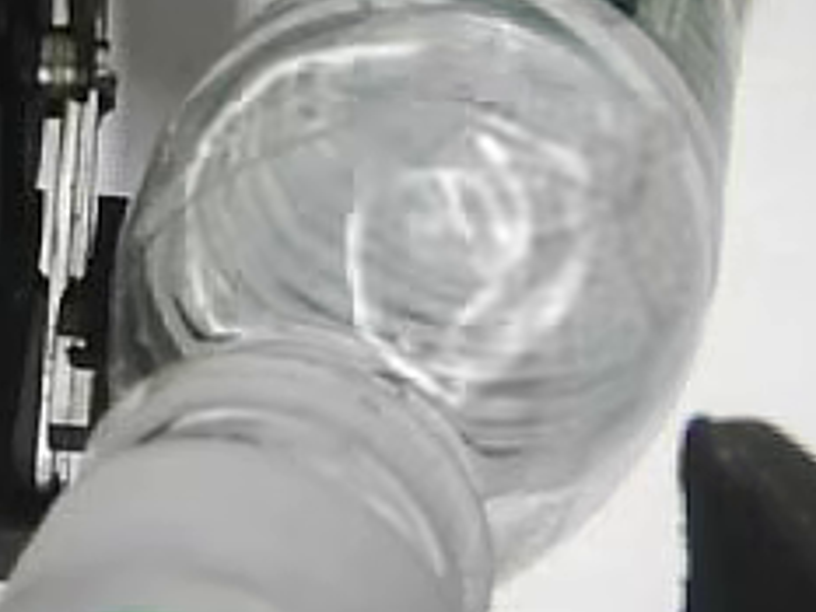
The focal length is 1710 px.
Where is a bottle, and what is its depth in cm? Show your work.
Location: (418, 253)
Opposite edges: (117, 316), (610, 486)
Size in pixels = sqrt((610 - 117)^2 + (486 - 316)^2) = 521 px
Real size ≈ 5.2 cm
Distance from the camera = focal length * real size / size in pixels = 1710 * 5.2 / 521 = 17.1 cm
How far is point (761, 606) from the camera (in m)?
0.10
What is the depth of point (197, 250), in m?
0.17
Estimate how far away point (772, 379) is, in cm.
28.2
